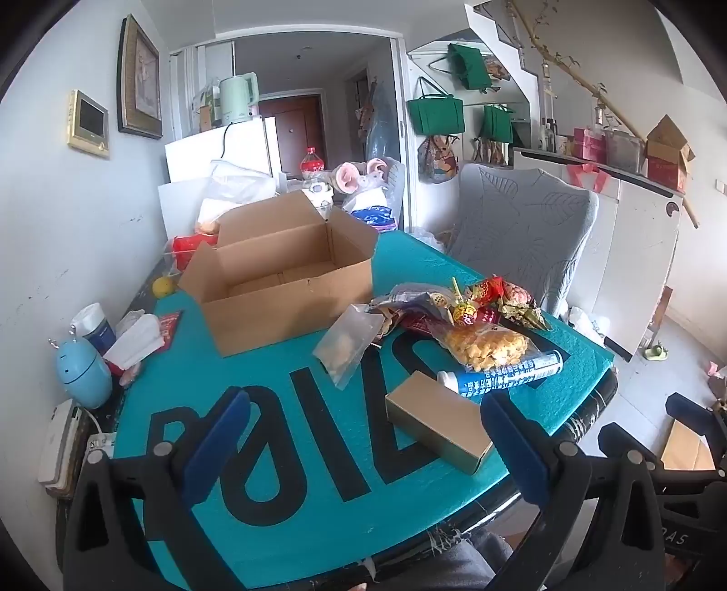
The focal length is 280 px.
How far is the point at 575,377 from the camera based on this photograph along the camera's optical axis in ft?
0.821

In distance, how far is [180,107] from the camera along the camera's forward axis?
1.133 meters

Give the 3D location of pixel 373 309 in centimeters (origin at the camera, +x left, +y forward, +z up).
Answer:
(-1.6, 38.3, -0.3)

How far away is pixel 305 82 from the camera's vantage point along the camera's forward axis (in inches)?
106.56

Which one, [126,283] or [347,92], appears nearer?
[126,283]

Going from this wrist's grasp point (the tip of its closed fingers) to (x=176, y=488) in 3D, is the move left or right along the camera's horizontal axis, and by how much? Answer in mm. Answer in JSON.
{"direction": "left", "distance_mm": 48}

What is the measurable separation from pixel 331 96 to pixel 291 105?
631 mm

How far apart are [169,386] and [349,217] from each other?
1.270 ft

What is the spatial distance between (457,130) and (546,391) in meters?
2.238

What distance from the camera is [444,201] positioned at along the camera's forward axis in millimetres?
2259

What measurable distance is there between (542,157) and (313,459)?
6.230 ft

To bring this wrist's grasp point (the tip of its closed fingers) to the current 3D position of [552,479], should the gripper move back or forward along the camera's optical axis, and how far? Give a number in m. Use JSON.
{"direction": "back", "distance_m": 0.078}

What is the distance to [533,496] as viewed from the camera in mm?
56

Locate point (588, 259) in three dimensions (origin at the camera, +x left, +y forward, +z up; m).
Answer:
(-1.301, 1.202, 0.277)

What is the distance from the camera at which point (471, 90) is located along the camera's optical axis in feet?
5.938

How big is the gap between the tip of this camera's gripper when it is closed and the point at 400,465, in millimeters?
133

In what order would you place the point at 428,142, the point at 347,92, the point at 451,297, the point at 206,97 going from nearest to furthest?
the point at 451,297, the point at 206,97, the point at 428,142, the point at 347,92

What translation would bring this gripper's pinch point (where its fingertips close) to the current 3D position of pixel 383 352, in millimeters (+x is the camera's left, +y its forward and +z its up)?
(-26, 210, -21)

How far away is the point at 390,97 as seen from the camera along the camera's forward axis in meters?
1.806

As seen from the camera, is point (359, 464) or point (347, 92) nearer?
point (359, 464)

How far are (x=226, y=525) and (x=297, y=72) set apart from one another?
3.589 meters

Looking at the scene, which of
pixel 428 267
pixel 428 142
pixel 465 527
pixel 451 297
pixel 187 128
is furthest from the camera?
pixel 428 142

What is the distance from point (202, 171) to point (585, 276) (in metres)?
2.065

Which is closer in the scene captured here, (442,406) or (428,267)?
(442,406)

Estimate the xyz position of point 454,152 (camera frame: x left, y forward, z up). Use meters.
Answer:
(-0.792, 2.050, 1.341)

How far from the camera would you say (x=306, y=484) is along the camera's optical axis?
20.0 centimetres

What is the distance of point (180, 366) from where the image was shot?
0.338 meters
